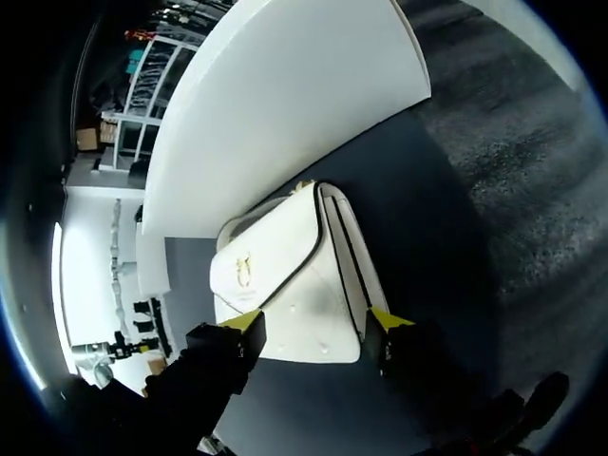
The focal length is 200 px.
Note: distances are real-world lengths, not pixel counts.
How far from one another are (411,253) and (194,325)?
59.7 centimetres

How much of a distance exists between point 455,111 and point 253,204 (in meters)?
0.265

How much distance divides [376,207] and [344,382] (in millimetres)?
187

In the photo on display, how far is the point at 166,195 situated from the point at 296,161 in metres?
0.151

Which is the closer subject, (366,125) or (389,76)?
(389,76)

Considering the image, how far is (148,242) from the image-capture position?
64.6 cm

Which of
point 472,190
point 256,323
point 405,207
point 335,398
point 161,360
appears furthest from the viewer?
point 161,360

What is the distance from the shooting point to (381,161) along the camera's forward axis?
6.38 inches

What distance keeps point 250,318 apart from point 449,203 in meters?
0.155

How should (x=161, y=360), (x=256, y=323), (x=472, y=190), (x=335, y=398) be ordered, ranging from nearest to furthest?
(x=256, y=323)
(x=472, y=190)
(x=335, y=398)
(x=161, y=360)

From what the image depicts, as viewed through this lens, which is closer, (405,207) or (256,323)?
(256,323)

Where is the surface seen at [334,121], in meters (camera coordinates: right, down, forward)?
(0.018, -0.099, 0.153)

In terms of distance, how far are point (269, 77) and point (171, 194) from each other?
163 millimetres

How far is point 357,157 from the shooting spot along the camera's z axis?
0.176 meters

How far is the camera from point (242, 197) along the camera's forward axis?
241 mm

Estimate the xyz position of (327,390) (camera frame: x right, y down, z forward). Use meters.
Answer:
(0.015, 0.187, 0.190)

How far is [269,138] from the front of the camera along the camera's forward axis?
15.4 centimetres

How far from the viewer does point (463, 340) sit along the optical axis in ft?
0.368

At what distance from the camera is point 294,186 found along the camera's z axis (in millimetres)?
227

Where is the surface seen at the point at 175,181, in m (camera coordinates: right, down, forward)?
(-0.139, -0.054, 0.161)

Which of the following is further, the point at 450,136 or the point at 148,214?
the point at 148,214

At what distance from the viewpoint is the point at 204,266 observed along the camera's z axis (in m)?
0.393

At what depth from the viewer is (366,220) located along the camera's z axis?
172 mm
